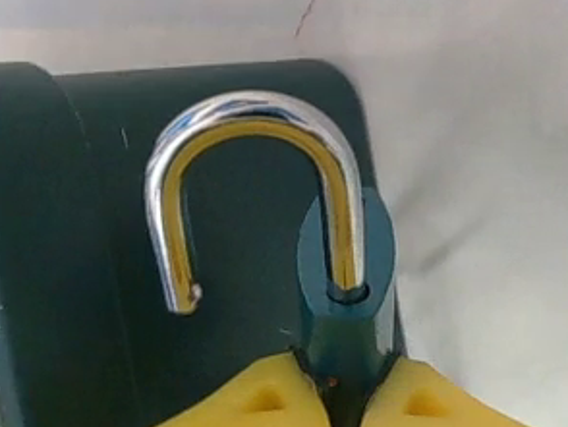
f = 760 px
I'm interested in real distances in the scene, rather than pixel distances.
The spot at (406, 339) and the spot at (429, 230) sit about 0.022 meters from each other.
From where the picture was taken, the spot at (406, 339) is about 0.143 meters away.
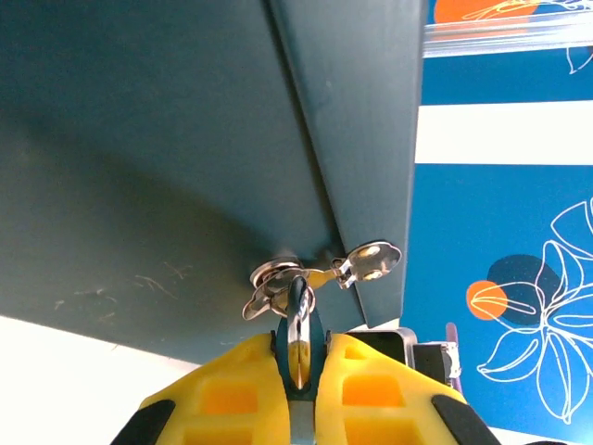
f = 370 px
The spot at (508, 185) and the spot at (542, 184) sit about 0.051 meters from each other.
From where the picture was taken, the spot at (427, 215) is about 0.634 meters away.
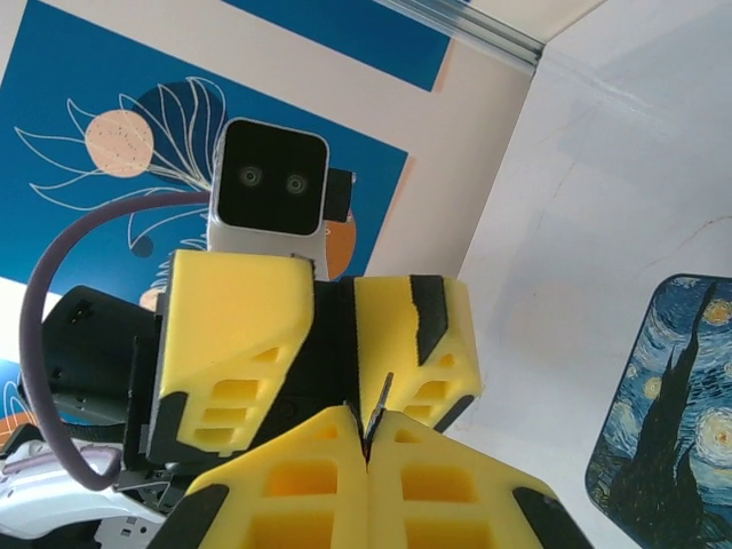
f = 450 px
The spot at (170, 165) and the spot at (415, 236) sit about 0.417 meters from each other.
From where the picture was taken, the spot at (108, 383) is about 0.202 meters away.
